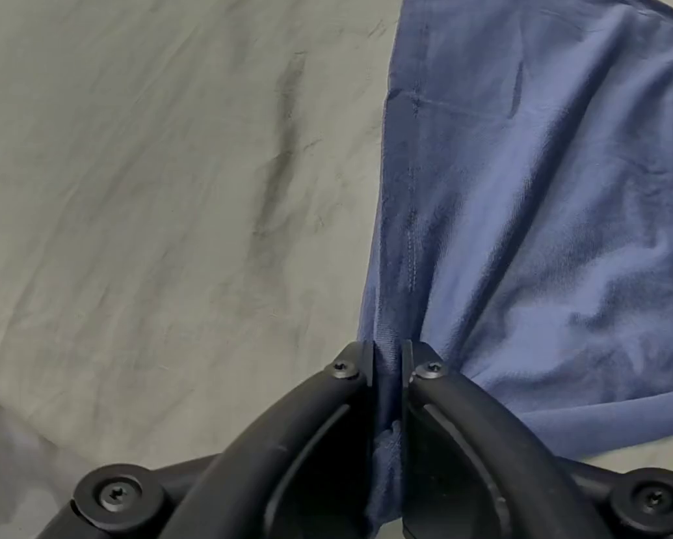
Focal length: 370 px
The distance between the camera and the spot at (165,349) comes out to 0.143 meters.
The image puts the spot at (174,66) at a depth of 0.184 meters.
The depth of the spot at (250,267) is 0.154 meters.
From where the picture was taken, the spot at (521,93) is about 0.186 meters away.
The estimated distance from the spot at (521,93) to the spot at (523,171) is 0.067 meters.
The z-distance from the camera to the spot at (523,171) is 0.160 meters.
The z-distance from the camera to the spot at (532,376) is 0.135 meters.
